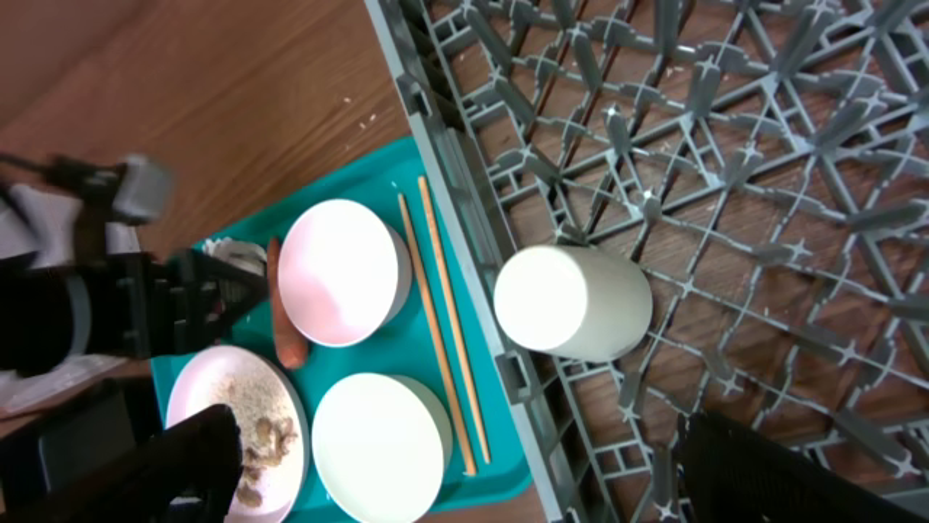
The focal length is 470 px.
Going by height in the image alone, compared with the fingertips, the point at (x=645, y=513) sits lower.
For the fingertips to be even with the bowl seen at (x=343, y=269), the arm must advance 279 millimeters.
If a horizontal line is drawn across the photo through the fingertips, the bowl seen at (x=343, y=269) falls above it.
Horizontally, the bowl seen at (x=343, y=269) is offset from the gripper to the left.
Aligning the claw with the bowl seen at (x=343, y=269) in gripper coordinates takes 99 millimeters left and 98 millimeters down.
